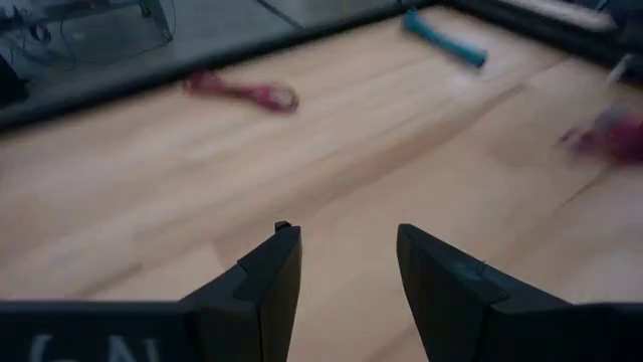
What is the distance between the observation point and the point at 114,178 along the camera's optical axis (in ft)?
1.006

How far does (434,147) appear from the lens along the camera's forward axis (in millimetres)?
332

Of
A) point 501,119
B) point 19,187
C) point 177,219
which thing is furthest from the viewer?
point 501,119

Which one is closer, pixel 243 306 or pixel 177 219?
pixel 243 306

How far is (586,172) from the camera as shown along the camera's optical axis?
306mm

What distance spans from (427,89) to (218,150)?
0.854ft

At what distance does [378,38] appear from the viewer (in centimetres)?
50.1

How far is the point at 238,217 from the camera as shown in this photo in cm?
27.4

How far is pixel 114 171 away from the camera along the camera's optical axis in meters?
0.313

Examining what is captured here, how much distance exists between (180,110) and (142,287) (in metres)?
0.221

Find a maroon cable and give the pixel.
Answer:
[241, 93]

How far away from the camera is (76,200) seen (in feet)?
0.947

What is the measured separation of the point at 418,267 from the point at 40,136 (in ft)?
1.408

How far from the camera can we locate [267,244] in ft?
0.280

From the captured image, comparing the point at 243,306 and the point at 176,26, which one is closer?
the point at 243,306

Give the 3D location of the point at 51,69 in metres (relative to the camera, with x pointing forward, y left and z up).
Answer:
(2.146, 1.816, 0.765)

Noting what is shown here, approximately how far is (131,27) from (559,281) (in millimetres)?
3207

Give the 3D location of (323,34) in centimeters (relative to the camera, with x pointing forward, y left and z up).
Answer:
(49.8, 0.2, 23.0)
